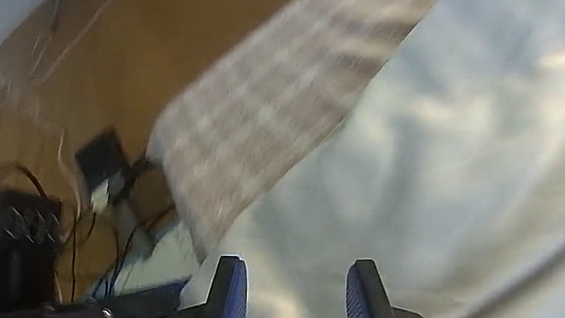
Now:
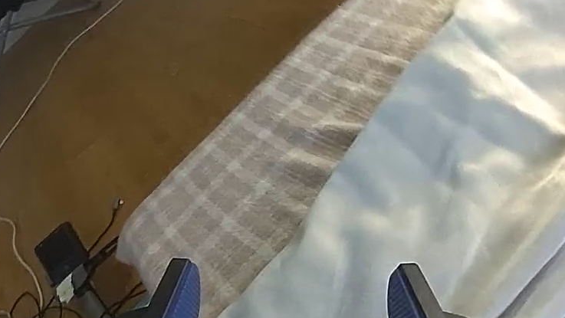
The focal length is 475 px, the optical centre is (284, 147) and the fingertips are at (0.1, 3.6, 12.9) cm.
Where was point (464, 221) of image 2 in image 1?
[539, 118]
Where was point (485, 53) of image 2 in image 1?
out of view
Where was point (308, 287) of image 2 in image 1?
[344, 183]
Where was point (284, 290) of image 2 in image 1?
[317, 186]
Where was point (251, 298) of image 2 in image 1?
[278, 195]
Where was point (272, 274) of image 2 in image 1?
[305, 168]
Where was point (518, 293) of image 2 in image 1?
out of view
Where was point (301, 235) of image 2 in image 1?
[344, 125]
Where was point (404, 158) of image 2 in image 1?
[472, 46]
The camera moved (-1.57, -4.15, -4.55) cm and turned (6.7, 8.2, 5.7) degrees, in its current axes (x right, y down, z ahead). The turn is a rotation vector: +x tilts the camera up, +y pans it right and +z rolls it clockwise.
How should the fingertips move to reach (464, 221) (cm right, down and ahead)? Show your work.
Same point in image 1: (539, 118)
Lens distortion: too large to triangulate
Depth by eye ≈ 25.6 cm
Right of the camera ≈ 10.3 cm
Down from the camera ≈ 4.2 cm
From the fingertips = (right, down, depth) − fingertips = (10.3, 4.2, 25.6) − (0.1, 3.6, 12.9) = (10.2, 0.6, 12.7) cm
Would the fingertips close on that exact spot? no
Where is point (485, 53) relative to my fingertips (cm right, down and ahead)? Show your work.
Same point in image 1: out of view, so can't triangulate
Depth by eye ≈ 31.1 cm
Right of the camera ≈ 14.3 cm
Down from the camera ≈ -6.7 cm
From the fingertips = (right, down, depth) − fingertips = (14.3, -6.7, 31.1) − (0.1, 3.6, 12.9) = (14.2, -10.3, 18.2) cm
Would the fingertips close on that exact spot? no
